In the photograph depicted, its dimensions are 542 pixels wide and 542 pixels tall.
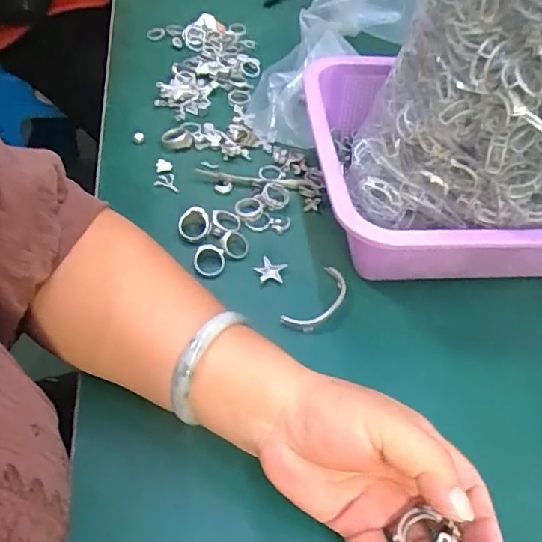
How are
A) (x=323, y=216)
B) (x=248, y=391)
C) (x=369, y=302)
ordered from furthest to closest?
(x=323, y=216)
(x=369, y=302)
(x=248, y=391)

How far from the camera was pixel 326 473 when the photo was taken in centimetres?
27.7

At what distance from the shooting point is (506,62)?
29.5cm

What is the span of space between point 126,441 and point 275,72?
0.37 metres

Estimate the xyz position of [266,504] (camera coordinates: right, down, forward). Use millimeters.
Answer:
(-3, 133, 316)

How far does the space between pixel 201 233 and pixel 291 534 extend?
0.763 ft

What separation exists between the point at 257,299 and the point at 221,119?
222 mm

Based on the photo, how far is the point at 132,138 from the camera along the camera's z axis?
1.673ft

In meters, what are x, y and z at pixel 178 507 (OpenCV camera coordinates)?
(-0.052, 0.134, 0.313)

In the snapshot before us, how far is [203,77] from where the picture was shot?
577 mm

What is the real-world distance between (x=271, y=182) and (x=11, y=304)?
25.3cm

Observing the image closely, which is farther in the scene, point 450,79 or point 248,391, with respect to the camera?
point 450,79

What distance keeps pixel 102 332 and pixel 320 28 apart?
387 mm

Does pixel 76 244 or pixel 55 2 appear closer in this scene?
pixel 76 244

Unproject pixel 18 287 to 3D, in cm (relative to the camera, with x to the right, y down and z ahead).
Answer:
(-13.4, 0.9, 29.4)

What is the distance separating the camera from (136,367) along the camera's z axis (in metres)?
0.31

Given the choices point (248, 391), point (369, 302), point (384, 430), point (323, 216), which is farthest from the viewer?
point (323, 216)

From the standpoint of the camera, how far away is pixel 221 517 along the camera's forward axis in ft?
1.02

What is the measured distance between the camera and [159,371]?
30.7 centimetres

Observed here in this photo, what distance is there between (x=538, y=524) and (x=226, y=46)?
1.754ft

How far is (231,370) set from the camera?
290mm

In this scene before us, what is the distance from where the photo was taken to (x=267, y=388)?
28.2 centimetres

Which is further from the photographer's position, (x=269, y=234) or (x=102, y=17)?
(x=102, y=17)
